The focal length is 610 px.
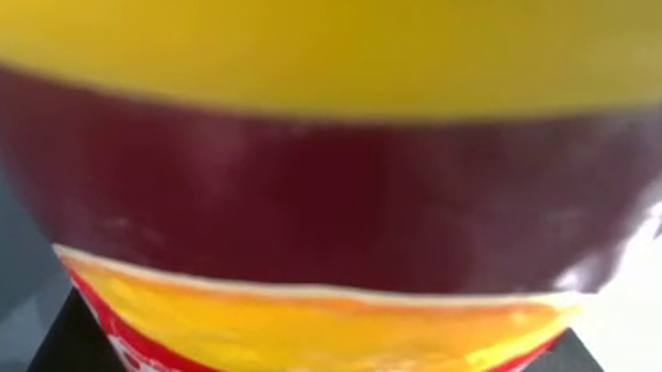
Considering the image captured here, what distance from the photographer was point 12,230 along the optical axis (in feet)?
0.886

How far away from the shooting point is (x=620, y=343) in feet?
1.486

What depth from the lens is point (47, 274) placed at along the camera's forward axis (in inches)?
10.21

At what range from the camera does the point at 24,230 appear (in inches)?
10.68

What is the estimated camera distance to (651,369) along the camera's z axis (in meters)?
0.449
